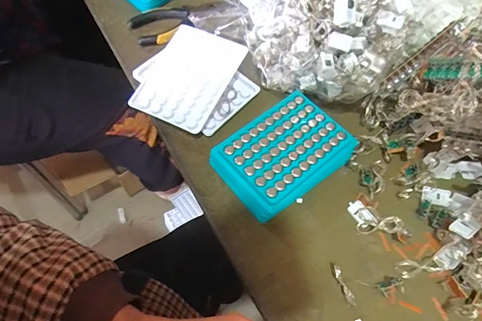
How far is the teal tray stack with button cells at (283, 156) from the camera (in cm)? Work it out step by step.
Endpoints: (231, 190), (330, 116)
True size ≈ 13.3 cm
Size in pixels = √((330 - 231)² + (190 - 116)²) = 124 px
Focal length ≈ 330 px
Distance from the camera = focal length × true size / size in pixels = 330 × 13.3 / 124 = 35.4 cm
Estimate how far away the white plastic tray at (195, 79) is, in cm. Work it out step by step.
Endpoints: (207, 31), (160, 119)
True size ≈ 11.7 cm
Size in pixels = √((207 - 160)² + (119 - 31)²) = 100 px
Distance from the camera = focal length × true size / size in pixels = 330 × 11.7 / 100 = 38.6 cm
